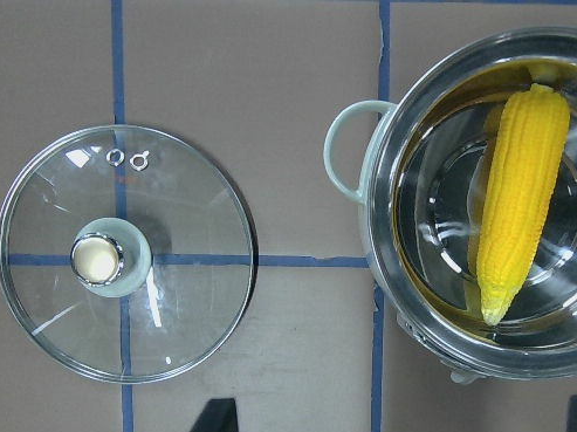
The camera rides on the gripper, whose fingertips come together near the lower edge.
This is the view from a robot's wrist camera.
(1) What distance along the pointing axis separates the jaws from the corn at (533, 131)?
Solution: ~28cm
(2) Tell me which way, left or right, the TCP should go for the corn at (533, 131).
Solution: Right
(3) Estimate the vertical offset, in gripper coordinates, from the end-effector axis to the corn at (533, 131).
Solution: 9cm up
